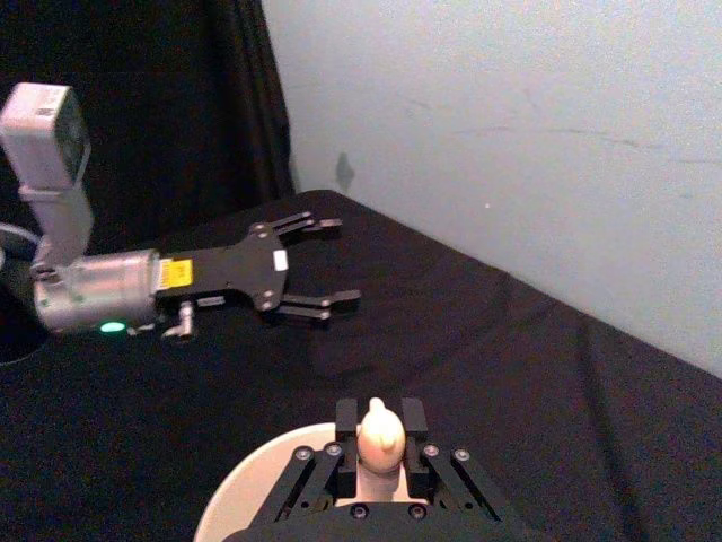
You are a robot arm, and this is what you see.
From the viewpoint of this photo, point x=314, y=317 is 32 centimeters away.
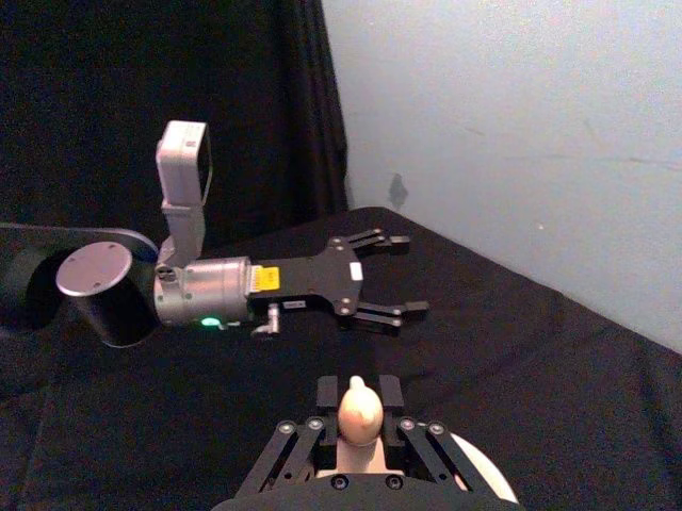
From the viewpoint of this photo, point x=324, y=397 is 14 centimeters away.
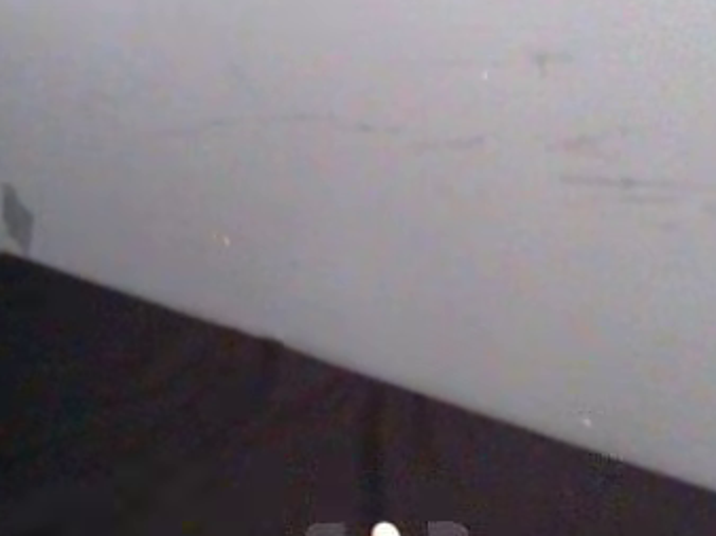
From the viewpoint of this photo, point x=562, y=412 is 48 centimeters away.
